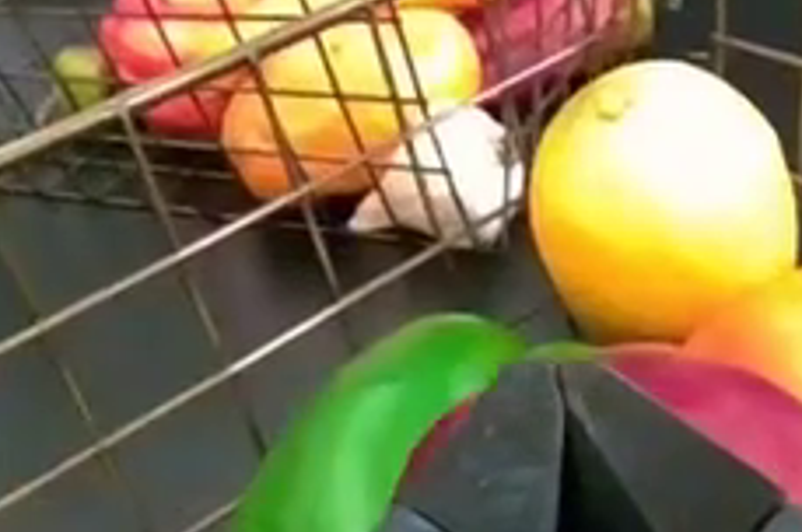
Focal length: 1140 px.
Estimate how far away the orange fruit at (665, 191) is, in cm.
25.5
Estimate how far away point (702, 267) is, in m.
0.242
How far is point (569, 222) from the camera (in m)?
0.253
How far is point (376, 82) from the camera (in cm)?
37.9
